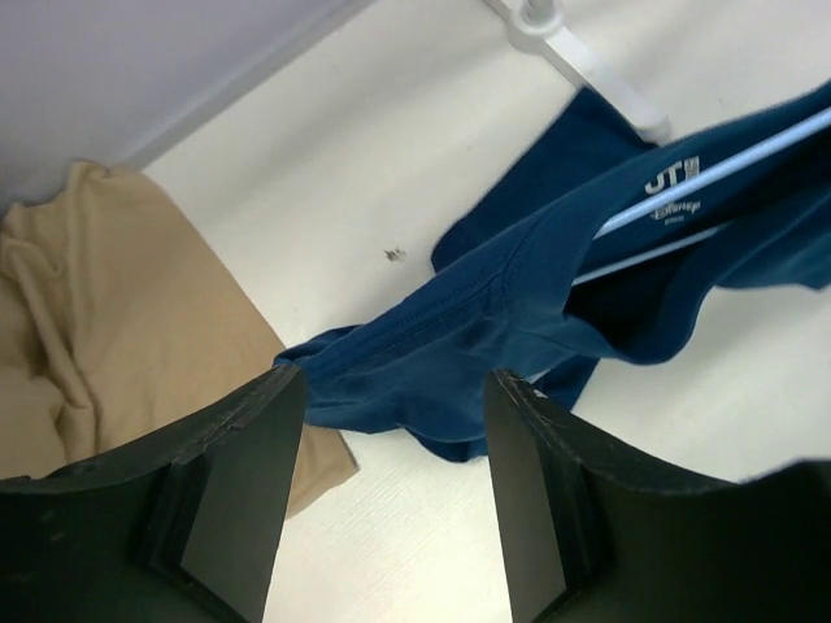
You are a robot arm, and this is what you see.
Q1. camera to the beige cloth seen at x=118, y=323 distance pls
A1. ~0.514 meters

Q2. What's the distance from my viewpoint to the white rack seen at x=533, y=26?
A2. ~0.532 meters

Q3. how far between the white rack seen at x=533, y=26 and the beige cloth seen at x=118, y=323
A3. ~0.531 meters

